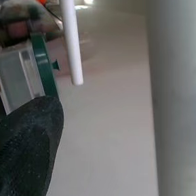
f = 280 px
Q: From where the camera stands, is the spot at 3,182 or the spot at 176,106 closer?
A: Checking the spot at 3,182 against the spot at 176,106, the one with less depth is the spot at 3,182.
Q: Any idea how far the spot at 176,125 is from the white round leg @ 191,47? [centimetres]
A: A straight line from the spot at 176,125 to the white round leg @ 191,47 would be 3.0 centimetres long.
Q: How far from the camera would you say the white round leg @ 191,47 is? [centimetres]
A: In this image, the depth of the white round leg @ 191,47 is roughly 8.1 centimetres.
